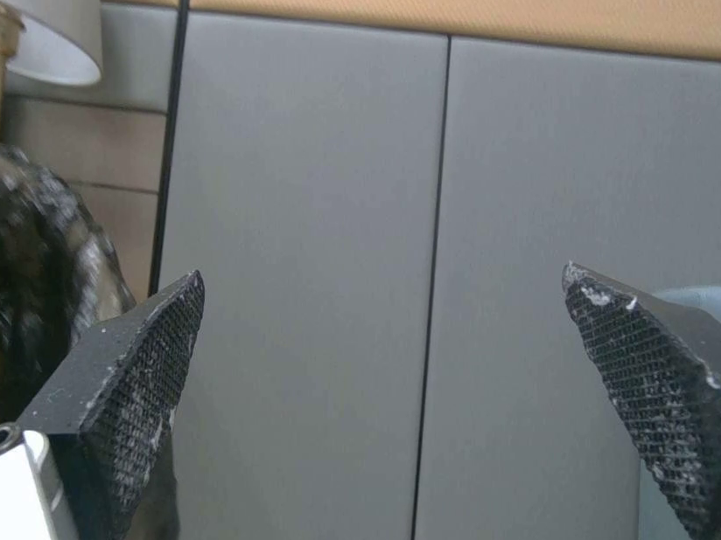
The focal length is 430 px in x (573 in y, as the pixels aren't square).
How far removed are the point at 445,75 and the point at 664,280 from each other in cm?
42.7

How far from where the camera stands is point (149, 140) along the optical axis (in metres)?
0.73

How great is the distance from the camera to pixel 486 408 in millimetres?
737

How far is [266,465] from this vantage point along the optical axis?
77.9cm

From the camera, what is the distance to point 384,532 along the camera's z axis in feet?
2.56

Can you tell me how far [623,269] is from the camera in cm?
69.0

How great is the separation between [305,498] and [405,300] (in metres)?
0.34

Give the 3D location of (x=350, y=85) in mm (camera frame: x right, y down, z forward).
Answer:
(-17, -226, 690)

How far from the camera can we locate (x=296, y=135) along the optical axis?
0.71 metres

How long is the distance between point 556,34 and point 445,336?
407 millimetres

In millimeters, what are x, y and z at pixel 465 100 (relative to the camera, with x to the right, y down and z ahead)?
(167, -202, 679)

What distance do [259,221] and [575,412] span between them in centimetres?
58.9

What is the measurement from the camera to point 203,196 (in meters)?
0.73

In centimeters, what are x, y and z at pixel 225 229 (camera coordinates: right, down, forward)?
(-23.6, -5.4, 73.5)

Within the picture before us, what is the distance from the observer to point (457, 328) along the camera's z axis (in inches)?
28.52

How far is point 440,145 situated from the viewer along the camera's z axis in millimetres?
691

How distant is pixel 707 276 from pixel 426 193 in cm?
45.2

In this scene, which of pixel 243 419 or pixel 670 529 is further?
pixel 243 419

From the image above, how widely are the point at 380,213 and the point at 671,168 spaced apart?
45.4 centimetres
